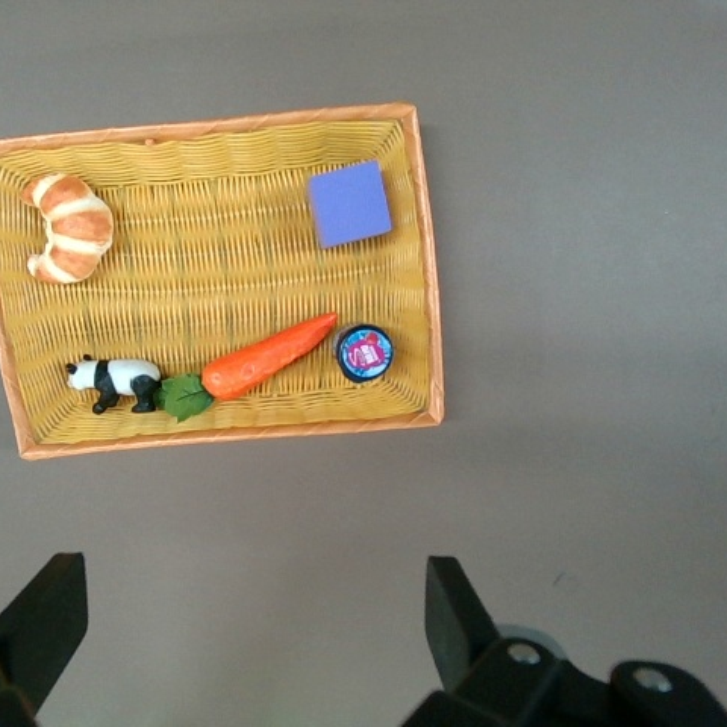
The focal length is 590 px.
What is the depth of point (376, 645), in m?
0.63
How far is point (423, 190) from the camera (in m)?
0.50
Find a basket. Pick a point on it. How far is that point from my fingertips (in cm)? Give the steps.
Where the fingertips would meet: at (255, 591), depth ≈ 16.4 cm
Basket: at (215, 264), depth ≈ 57.0 cm
Ahead = object depth - fingertip depth = 57.0 - 16.4 = 40.6 cm
Right of the fingertips ≈ -6.4 cm
Down from the fingertips ≈ -16.5 cm
Straight-line distance = √(ahead² + right² + down²) = √(40.6² + (-6.4)² + (-16.5)²) = 44.3 cm
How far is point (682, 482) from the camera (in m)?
0.61
